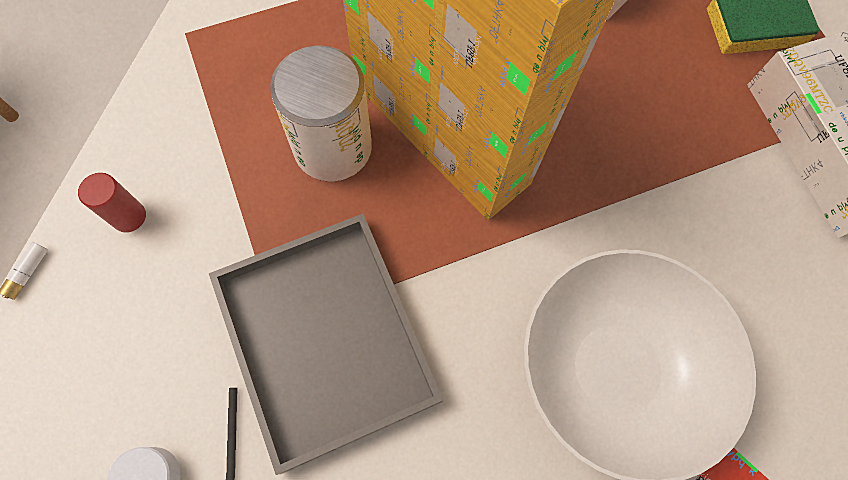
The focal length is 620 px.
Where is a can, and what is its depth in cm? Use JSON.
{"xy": [323, 111], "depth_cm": 47.4}
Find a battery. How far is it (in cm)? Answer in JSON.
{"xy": [22, 271], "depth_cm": 52.9}
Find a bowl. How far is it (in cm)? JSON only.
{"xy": [640, 366], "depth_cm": 52.5}
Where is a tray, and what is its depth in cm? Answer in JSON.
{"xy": [322, 343], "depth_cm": 52.2}
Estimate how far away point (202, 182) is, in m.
0.575
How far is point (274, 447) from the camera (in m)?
0.478
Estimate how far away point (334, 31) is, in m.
0.630
